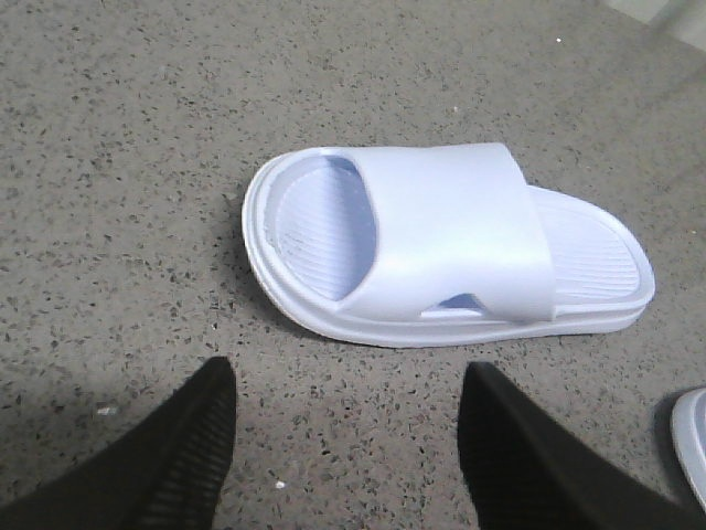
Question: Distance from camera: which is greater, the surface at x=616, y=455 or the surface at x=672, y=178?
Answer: The surface at x=672, y=178

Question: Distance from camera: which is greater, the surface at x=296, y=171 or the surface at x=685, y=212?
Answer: The surface at x=685, y=212

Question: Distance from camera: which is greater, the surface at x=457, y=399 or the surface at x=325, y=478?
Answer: The surface at x=457, y=399

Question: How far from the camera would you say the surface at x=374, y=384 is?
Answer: ~9.0 inches

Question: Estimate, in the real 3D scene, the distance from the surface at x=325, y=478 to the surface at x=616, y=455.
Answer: ~6.2 inches

